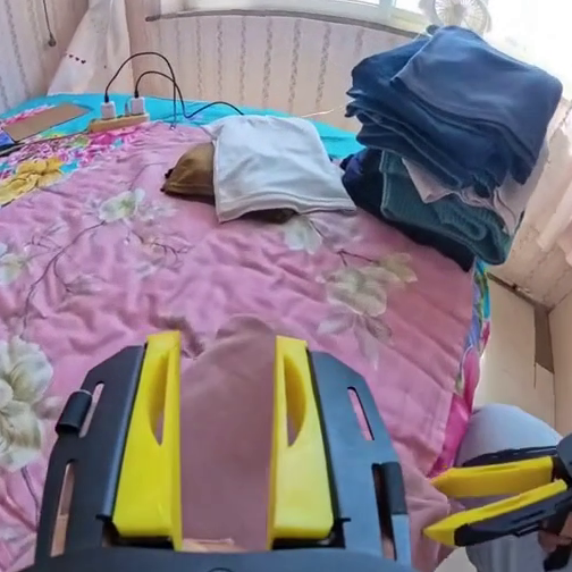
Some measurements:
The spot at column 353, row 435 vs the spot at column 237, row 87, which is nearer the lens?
the spot at column 353, row 435

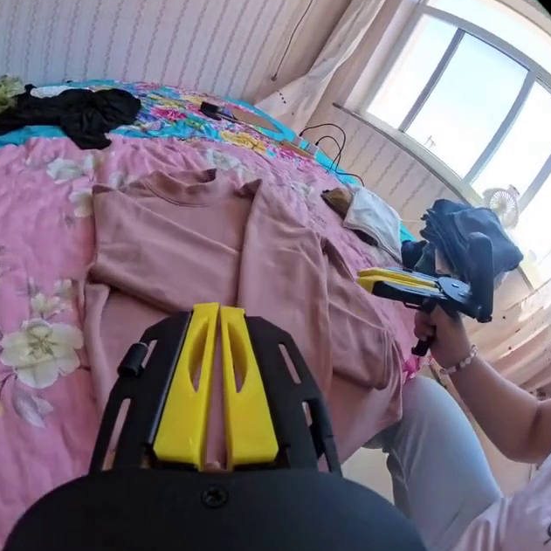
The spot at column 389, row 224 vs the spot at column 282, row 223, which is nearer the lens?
the spot at column 282, row 223

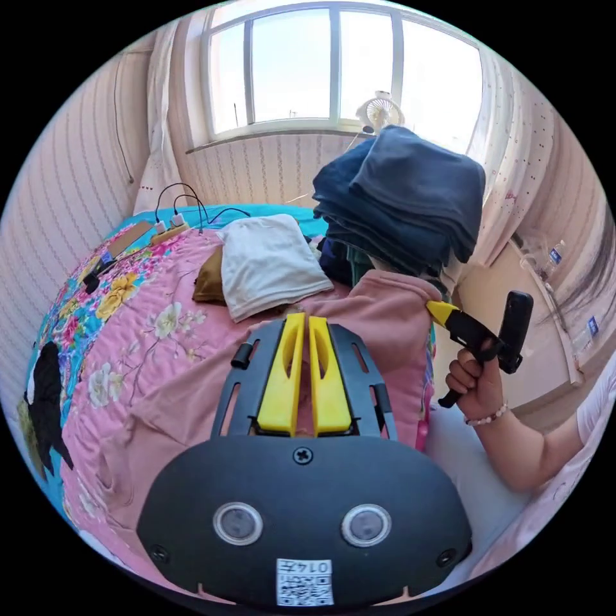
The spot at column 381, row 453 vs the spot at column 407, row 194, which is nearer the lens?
the spot at column 381, row 453

